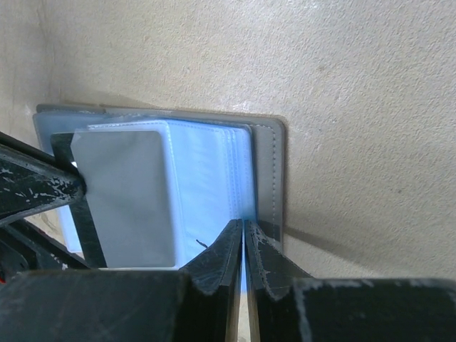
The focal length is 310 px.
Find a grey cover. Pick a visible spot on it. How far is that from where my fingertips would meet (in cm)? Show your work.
Where the fingertips would meet: pixel (242, 230), depth ≈ 14.8 cm
Grey cover: pixel (117, 157), depth ≈ 15.8 cm
Forward = object depth - fingertip depth = 15.8 - 14.8 = 1.0 cm
Right of the fingertips ≈ -6.4 cm
Down from the fingertips ≈ -3.6 cm
Total distance = √(forward² + right² + down²) = √(1.0² + (-6.4)² + (-3.6)²) = 7.4 cm
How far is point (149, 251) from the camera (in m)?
0.18
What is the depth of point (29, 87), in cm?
20.1
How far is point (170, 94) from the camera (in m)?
0.15
